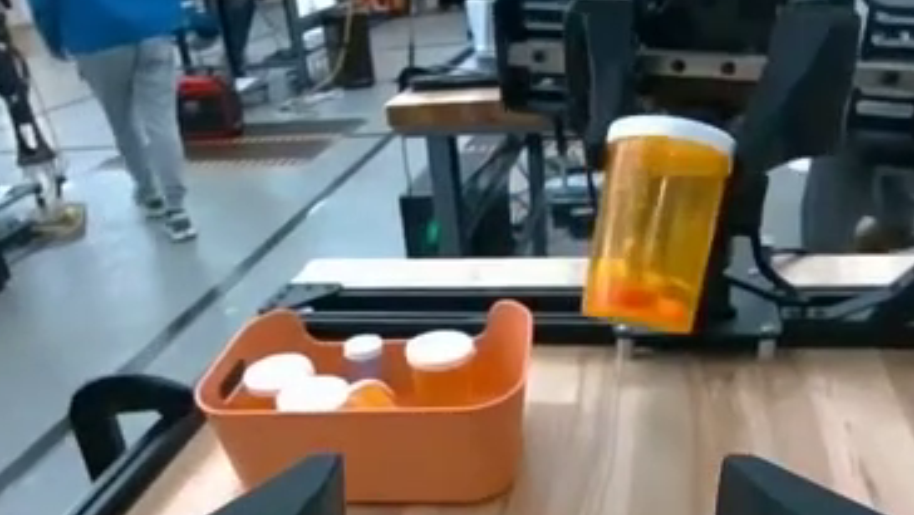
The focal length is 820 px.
Input: Which should be considered closer to the gripper's fingertips, the orange bin at (430, 455) or the white cap at (443, 347)?
Output: the orange bin
Input: Relative to the bottle at (274, 370), where is the orange bin at (430, 455) along the camera's left/right, up/down and forward/back axes?
Output: right by 10.4 centimetres, down by 4.8 centimetres, back by 5.9 centimetres
